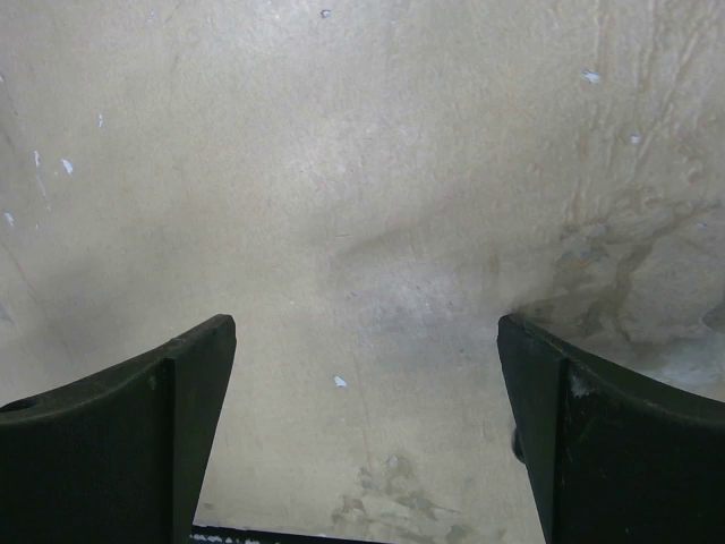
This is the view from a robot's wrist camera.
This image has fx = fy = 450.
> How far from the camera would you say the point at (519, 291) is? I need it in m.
0.145 metres
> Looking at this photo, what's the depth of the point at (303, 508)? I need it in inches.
9.5 inches
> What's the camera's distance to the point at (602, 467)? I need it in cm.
8.4 centimetres
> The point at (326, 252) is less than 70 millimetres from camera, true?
no
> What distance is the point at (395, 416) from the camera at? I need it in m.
0.188 metres
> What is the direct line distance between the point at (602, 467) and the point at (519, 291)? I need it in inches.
2.7 inches
